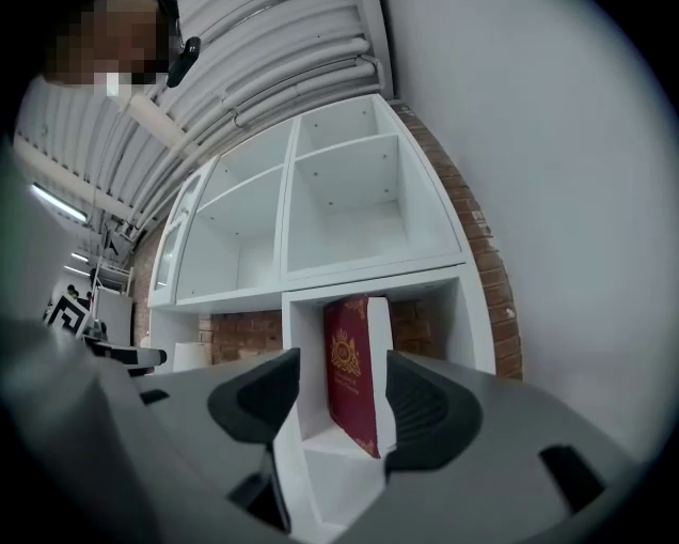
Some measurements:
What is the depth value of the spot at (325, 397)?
26.6 centimetres

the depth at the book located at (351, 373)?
20.6 centimetres

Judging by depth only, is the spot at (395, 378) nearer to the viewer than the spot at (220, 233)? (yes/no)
yes

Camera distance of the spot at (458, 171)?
54.8 centimetres

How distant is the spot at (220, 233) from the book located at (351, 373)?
67.2 centimetres

